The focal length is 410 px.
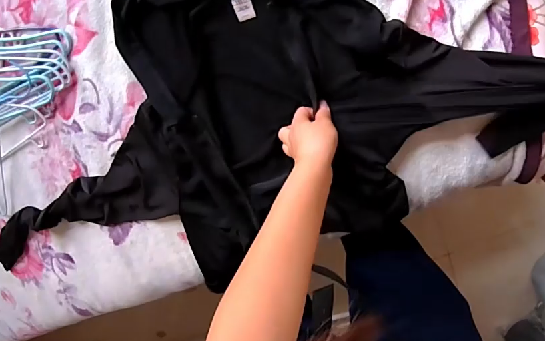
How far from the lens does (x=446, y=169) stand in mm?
516

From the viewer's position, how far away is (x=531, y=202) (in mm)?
1183

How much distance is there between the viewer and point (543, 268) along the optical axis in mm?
1141

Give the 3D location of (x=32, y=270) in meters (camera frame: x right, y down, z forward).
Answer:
(-0.471, 0.172, 0.674)

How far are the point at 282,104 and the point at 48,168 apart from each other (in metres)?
0.38

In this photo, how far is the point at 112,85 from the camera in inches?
20.35

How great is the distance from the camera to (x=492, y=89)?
418 mm

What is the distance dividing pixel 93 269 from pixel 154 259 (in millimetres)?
127

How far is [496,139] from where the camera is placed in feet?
1.59

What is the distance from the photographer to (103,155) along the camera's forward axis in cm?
55.8

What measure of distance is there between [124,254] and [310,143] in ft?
1.21

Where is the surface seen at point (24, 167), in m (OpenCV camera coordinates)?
(-0.403, -0.017, 0.573)

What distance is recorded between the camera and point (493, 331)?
126.7 centimetres

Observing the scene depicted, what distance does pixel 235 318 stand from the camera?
1.030 ft

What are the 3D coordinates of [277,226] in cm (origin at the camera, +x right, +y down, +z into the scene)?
(0.4, 5.1, 37.1)
